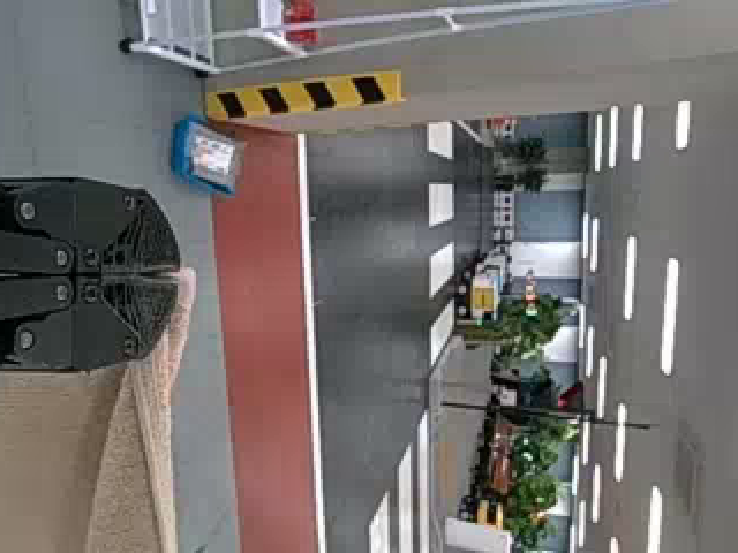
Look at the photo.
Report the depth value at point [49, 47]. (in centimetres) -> 130.4 cm.
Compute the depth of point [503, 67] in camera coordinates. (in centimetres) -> 158.7 cm, roughly.
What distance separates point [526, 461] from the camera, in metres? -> It's 11.482 m away.
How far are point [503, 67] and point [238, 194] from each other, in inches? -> They're about 47.9 in apart.
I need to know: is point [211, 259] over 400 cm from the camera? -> No.
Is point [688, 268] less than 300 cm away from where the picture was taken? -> No.
